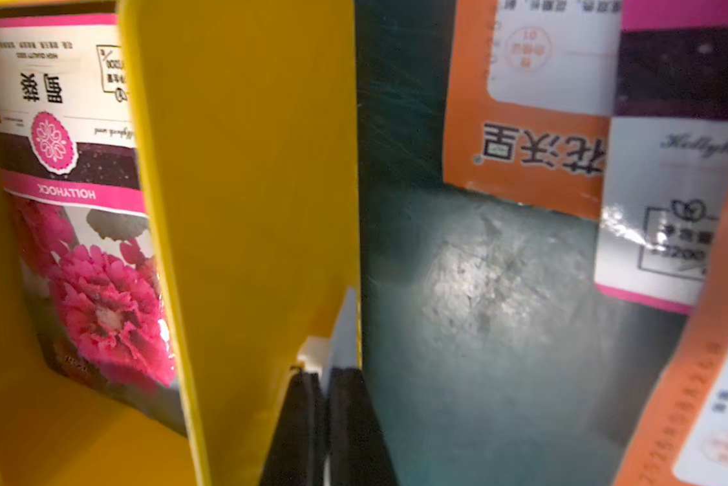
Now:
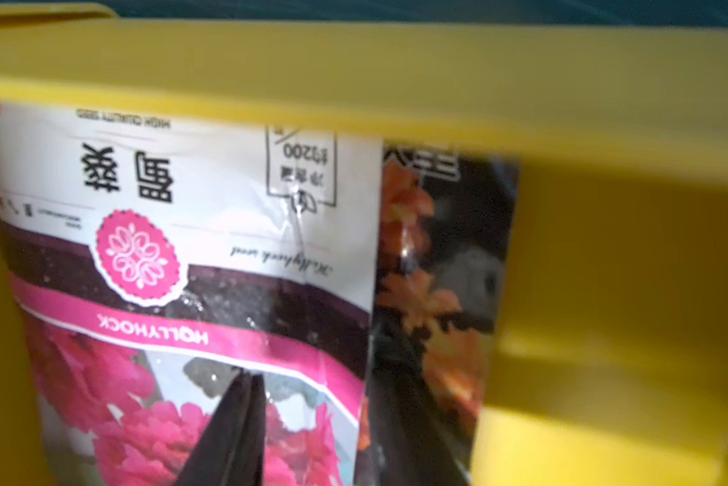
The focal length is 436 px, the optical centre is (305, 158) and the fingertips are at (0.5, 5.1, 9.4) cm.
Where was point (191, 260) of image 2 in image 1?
[77, 139]
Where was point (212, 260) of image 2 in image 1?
[87, 138]
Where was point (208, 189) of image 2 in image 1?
[78, 92]
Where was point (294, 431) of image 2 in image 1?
[148, 258]
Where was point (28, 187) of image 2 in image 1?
out of view
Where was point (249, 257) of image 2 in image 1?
[103, 134]
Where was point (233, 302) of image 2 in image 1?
[102, 166]
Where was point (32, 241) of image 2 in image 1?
[3, 138]
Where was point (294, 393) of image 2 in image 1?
[144, 229]
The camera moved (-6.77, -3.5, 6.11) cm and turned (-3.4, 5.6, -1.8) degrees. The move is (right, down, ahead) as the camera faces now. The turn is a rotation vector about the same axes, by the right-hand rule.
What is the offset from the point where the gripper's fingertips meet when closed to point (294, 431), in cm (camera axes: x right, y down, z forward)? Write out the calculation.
In image 1: (148, 258)
Lens distortion: small
Without the rotation = (148, 258) rotated by (3.4, -5.6, 1.8) degrees = (97, 229)
Disparity in y = 229 - 431 = -202 px
Pixels from centre = 229 - 158 = 71 px
Depth = (focal length · move down - pixels from centre · move ahead) / disparity = (436 · (-3.5) - 71 · 6.11) / (-202) = (-1526 - 433.81) / (-202) = -1959.81 / (-202) = 9.7 cm
Right of the camera ≈ -0.3 cm
Down from the camera ≈ 5.7 cm
From the fingertips = (right, down, depth) - fingertips = (-0.3, 5.7, 9.7) - (0.5, 5.1, 9.4) = (-0.8, 0.6, 0.3) cm
Between the fingers? yes
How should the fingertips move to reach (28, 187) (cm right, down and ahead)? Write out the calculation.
In image 1: out of view, so can't triangulate
Estimated depth ≈ 10.0 cm
Right of the camera = (x - centre x) · depth / focal length = (28 - 305) · 10.0 / 436 = -6.4 cm
Down from the camera = (y - centre y) · depth / focal length = (187 - 158) · 10.0 / 436 = 0.7 cm
From the fingertips = (right, down, depth) - fingertips = (-6.4, 0.7, 10.0) - (0.5, 5.1, 9.4) = (-6.9, -4.4, 0.6) cm
Between the fingers? no
